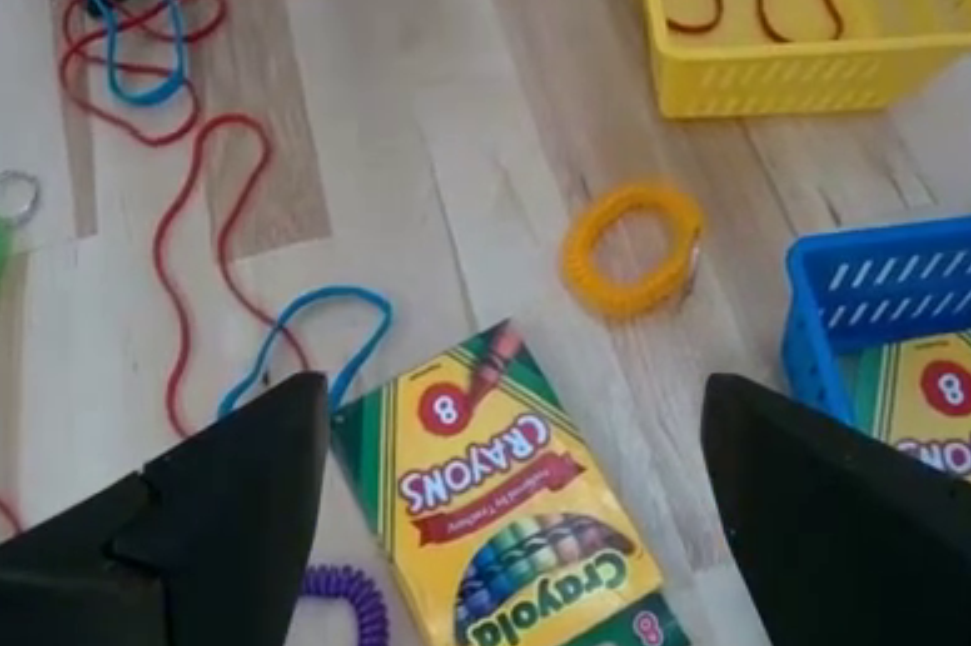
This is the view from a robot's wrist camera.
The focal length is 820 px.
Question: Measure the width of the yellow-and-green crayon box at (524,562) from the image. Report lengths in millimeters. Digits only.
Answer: 70

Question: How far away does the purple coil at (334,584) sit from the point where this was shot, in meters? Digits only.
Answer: 0.254

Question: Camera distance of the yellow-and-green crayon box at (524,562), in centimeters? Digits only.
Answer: 24.6

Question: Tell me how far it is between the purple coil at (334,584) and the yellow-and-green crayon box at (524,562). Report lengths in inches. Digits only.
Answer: 2.4

